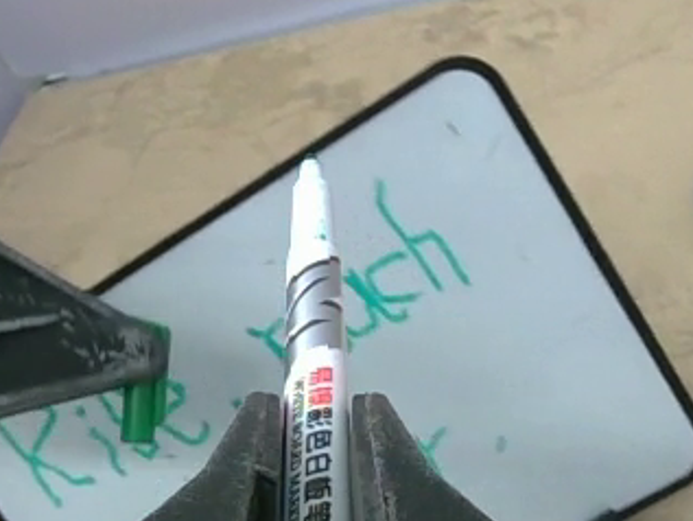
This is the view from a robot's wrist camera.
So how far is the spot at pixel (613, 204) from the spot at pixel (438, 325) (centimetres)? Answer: About 20.3 centimetres, straight-line.
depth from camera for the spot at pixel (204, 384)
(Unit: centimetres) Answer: Approximately 41.1 centimetres.
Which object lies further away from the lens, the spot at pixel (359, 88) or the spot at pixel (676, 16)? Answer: I think the spot at pixel (359, 88).
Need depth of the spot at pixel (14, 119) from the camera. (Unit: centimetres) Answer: About 102.8 centimetres.
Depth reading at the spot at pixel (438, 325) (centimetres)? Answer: It's about 39.9 centimetres away.
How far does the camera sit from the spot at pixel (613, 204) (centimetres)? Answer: It's about 55.5 centimetres away.
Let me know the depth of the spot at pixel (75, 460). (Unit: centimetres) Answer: Around 42.3 centimetres.
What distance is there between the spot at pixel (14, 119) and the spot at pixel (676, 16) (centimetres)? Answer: It's about 70.0 centimetres.
